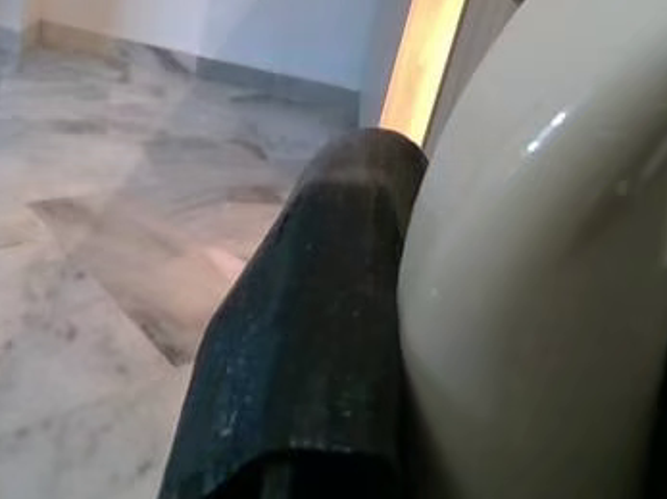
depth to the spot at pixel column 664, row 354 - 6 centimeters.
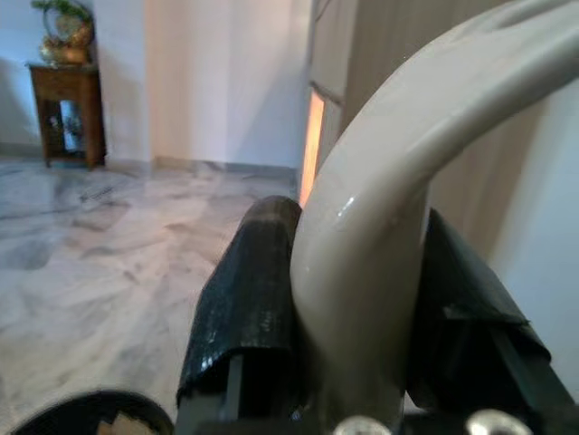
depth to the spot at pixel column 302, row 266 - 6 centimeters.
